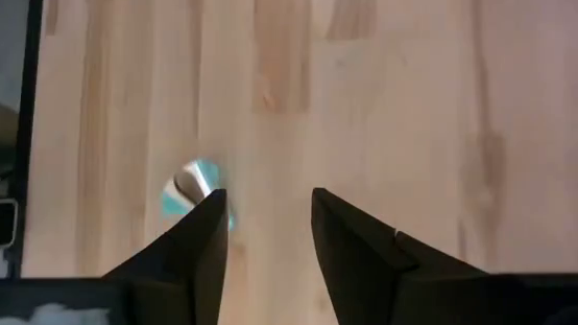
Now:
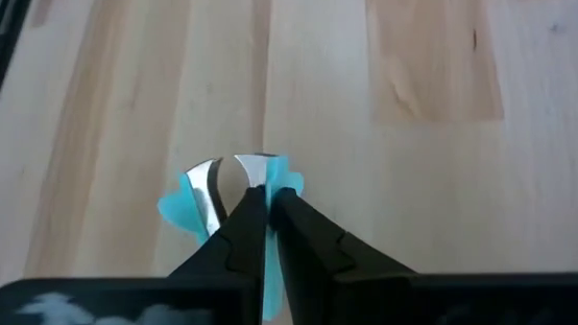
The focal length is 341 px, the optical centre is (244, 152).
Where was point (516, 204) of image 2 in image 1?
[309, 154]
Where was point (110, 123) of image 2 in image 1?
[112, 109]
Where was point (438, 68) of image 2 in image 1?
[285, 81]
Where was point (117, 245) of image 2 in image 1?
[127, 180]
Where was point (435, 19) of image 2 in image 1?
[286, 50]
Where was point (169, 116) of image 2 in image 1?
[147, 105]
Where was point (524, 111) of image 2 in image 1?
[318, 107]
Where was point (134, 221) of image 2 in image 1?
[134, 167]
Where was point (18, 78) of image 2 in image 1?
[46, 75]
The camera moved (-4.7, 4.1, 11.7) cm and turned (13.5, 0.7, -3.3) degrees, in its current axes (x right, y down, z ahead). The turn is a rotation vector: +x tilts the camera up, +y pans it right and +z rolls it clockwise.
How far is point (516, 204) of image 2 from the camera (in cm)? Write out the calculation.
Match in image 1: (309, 154)
Lens distortion: small
Without the rotation = (309, 154) rotated by (-13.5, -0.7, 3.3) degrees = (304, 240)
Parallax in x = 304 − 516 = -212 px
Pixels from centre = 304 − 244 = 60 px
Depth = (focal length × move right − pixels from centre × move ahead) ÷ parallax = (341 × (-4.7) − 60 × 11.7) ÷ (-212) = (-1602.7 − 702) ÷ (-212) = -2304.7 ÷ (-212) = 10.9 cm
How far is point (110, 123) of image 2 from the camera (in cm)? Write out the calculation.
Match in image 1: (112, 109)
Lens distortion: small
Without the rotation = (112, 109) rotated by (-13.5, -0.7, 3.3) degrees = (108, 182)
Parallax in y = 182 − 123 = 59 px
Pixels from centre = 182 − 152 = 30 px
Depth = (focal length × move down − pixels from centre × move ahead) ÷ parallax = (341 × 4.1 − 30 × 11.7) ÷ 59 = (1398.1 − 351) ÷ 59 = 1047.1 ÷ 59 = 17.7 cm
